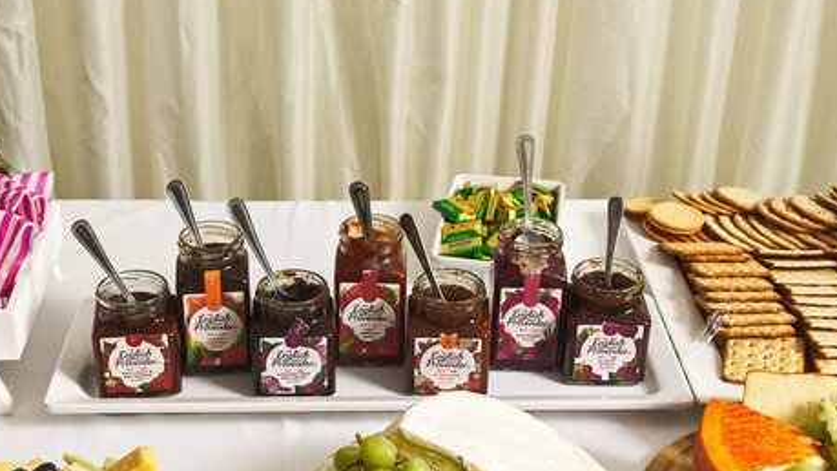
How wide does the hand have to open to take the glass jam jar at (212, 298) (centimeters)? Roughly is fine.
6 cm

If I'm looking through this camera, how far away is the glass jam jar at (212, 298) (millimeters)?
1311 mm

